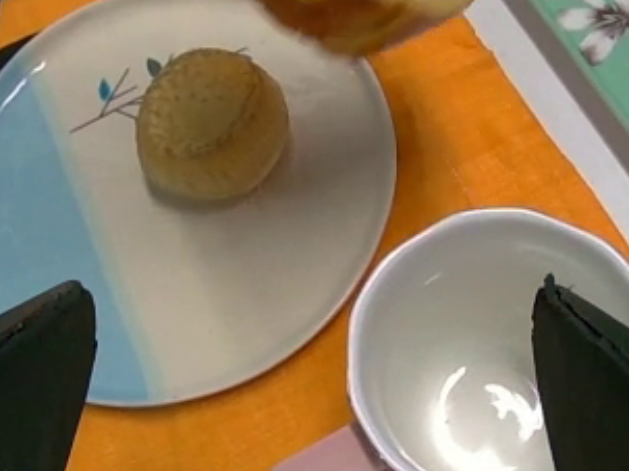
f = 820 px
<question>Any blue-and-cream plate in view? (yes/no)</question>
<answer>Yes</answer>
